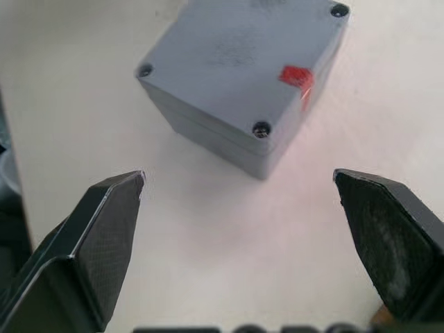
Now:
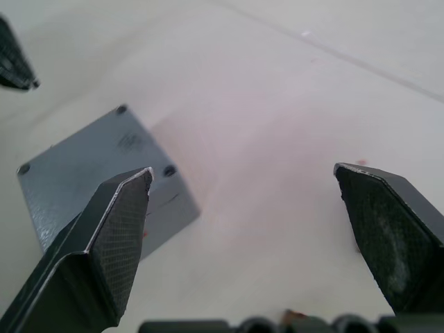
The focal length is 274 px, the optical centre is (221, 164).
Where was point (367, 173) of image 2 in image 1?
on the gripper
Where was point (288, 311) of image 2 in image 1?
hidden
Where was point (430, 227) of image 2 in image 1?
on the gripper
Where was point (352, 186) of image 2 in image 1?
on the gripper
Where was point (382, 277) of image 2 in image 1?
on the gripper
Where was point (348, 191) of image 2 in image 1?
on the gripper
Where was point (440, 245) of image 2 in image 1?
on the gripper
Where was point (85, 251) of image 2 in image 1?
on the gripper
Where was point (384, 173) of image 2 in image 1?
on the gripper
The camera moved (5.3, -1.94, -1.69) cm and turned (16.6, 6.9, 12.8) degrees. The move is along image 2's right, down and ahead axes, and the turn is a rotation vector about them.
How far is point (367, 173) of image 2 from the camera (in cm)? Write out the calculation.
Same point in image 1: it moves with the camera, so can't triangulate
Depth by eye ≈ 8.0 cm
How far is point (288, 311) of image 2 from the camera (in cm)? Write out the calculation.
Same point in image 1: hidden, so can't triangulate
Depth by eye ≈ 14.1 cm
